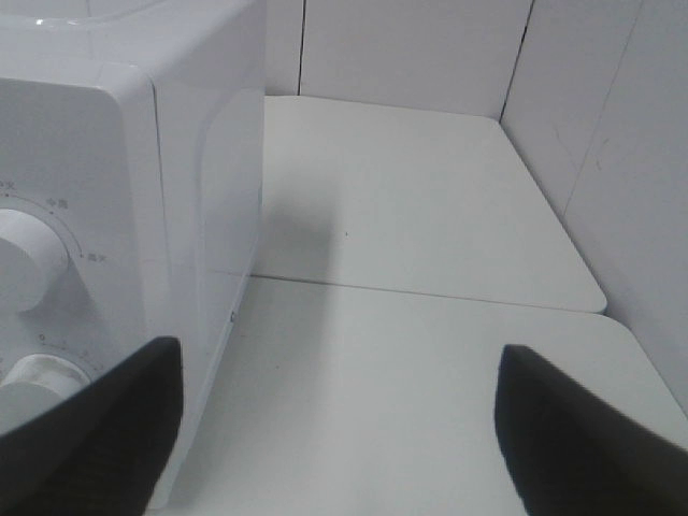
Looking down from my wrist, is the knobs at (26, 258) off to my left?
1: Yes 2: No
1

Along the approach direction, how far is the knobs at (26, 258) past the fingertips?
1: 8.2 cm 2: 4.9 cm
1

